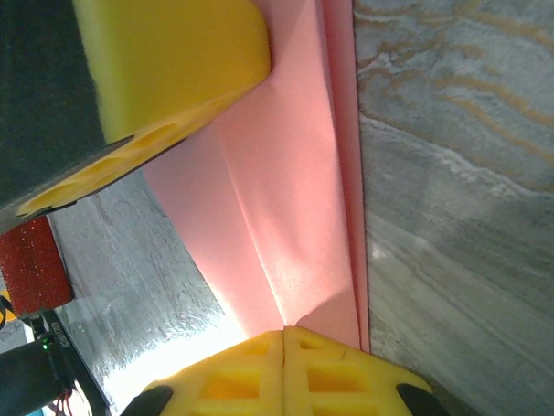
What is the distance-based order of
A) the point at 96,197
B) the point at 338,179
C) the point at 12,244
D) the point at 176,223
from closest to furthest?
the point at 338,179 < the point at 176,223 < the point at 96,197 < the point at 12,244

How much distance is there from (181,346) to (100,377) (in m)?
0.180

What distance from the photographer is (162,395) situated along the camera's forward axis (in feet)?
0.199

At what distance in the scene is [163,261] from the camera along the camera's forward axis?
0.481ft

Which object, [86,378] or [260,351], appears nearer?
[260,351]

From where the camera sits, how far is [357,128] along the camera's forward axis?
68mm

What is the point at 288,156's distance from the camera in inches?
3.23

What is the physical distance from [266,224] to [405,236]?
0.038 m

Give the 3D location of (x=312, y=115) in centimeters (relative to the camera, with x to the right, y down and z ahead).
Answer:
(0.7, -1.9, 7.4)

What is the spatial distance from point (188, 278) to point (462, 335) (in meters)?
0.097

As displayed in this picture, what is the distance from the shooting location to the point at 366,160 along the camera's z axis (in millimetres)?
69

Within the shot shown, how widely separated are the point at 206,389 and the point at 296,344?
0.023 meters

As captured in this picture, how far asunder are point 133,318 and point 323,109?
16.4 cm

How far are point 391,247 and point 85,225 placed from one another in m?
0.207

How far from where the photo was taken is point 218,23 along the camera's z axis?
0.068 m

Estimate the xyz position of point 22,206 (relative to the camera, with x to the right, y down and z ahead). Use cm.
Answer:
(-4.7, 0.0, 6.5)

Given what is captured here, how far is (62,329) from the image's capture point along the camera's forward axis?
357 millimetres

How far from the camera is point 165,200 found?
13.4 cm

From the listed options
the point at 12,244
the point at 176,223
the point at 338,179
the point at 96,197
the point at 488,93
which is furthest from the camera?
the point at 12,244

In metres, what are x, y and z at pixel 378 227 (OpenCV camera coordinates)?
(0.020, 0.004, 0.069)

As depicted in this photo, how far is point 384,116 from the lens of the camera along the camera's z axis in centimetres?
6.4

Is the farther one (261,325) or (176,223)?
(176,223)

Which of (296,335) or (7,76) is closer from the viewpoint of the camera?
(7,76)
